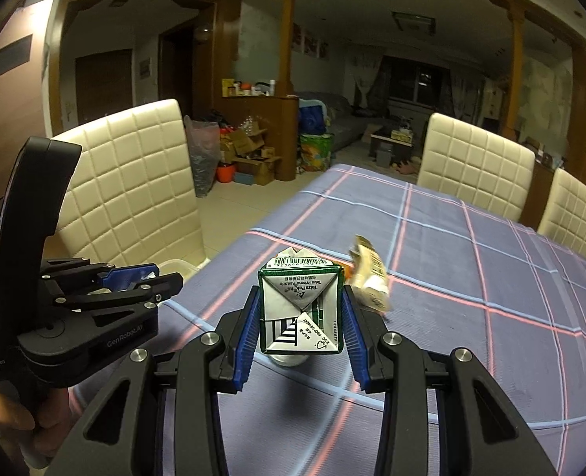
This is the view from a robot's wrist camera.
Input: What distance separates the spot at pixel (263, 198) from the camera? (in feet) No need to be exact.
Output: 7 ft
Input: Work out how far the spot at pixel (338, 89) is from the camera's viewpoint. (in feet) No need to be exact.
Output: 16 ft
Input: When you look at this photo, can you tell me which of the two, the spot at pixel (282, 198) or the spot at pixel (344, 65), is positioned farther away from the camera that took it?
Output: The spot at pixel (344, 65)
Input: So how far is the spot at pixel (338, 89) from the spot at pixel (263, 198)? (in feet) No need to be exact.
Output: 14 ft
